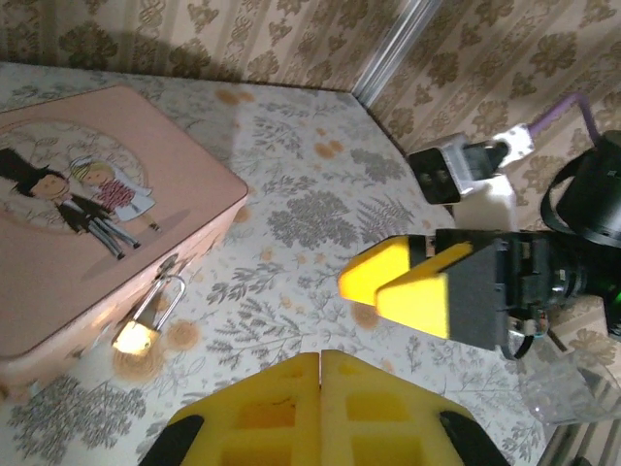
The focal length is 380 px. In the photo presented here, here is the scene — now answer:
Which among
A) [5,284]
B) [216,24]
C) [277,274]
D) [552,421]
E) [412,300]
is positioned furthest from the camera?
[216,24]

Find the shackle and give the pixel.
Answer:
(171, 296)

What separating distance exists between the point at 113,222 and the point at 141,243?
0.026 meters

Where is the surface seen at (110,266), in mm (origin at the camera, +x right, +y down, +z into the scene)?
(-145, 23, 267)

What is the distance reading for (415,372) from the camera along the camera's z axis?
454 mm

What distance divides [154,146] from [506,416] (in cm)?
52.3

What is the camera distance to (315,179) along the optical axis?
0.593m

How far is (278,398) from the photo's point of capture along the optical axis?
7.1cm

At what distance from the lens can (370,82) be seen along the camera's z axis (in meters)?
0.854

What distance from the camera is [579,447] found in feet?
1.673

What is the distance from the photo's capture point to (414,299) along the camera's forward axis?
198 millimetres

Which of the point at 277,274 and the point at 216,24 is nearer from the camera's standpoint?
the point at 277,274

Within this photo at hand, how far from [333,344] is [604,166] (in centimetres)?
29.8

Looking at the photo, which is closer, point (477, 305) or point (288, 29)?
point (477, 305)

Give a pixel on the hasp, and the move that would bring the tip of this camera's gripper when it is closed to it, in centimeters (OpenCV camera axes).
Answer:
(171, 266), offset (-11.9, -0.7, 21.7)

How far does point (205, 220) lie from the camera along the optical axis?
33.1cm

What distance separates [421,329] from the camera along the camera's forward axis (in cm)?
19.8

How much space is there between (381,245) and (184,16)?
0.463m

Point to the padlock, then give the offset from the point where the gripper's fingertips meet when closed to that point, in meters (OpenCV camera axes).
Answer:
[144,328], offset (-0.141, 0.044, 0.215)

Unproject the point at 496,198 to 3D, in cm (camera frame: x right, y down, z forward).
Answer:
(11.7, -2.2, 24.1)
